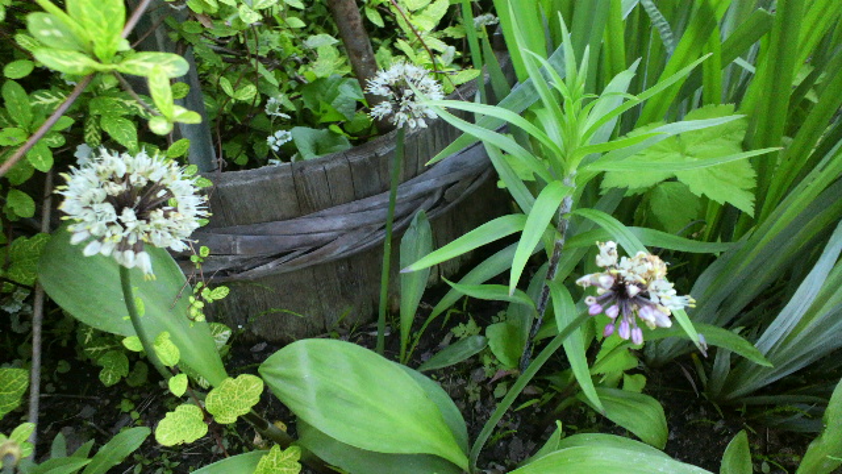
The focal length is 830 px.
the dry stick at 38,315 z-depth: 48.3 cm
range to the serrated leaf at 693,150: 48.0 cm
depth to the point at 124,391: 56.9 cm
